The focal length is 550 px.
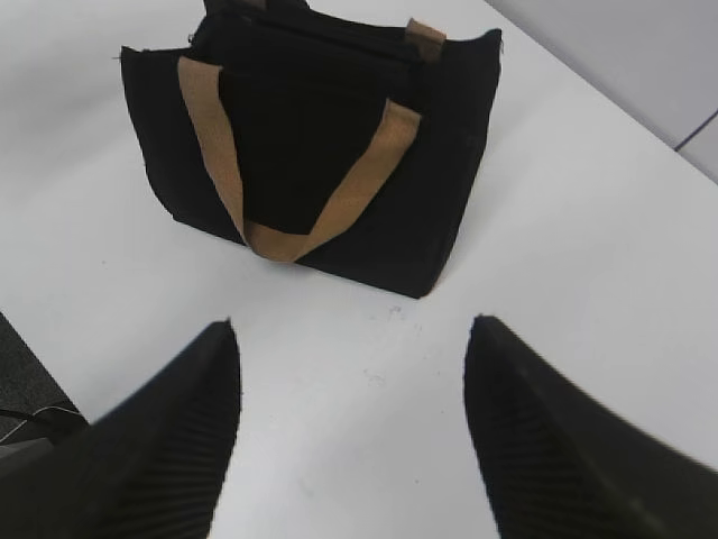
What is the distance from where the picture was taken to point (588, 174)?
0.526 m

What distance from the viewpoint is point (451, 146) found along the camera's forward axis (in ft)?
1.117

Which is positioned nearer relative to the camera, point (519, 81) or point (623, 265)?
point (623, 265)

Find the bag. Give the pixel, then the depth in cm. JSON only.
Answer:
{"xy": [313, 135], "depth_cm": 35.8}

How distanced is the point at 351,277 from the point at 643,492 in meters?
0.408

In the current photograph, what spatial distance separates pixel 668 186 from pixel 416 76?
12.50 inches

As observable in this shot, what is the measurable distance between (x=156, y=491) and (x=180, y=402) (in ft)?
0.049

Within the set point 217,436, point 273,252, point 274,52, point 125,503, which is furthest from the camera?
point 273,252

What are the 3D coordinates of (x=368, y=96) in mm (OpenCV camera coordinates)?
(4, -94, 337)

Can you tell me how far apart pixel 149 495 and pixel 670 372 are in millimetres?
491

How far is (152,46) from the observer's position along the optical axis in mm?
553

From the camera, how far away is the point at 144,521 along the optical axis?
0.067 m

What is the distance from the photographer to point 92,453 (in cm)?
7.2

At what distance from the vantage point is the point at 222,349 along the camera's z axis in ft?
0.337

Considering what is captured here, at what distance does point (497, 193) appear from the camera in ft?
1.689

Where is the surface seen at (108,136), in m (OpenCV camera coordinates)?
(-0.236, -0.105, 0.517)

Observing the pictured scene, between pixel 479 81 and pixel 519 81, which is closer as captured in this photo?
pixel 479 81

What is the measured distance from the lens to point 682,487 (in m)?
0.064
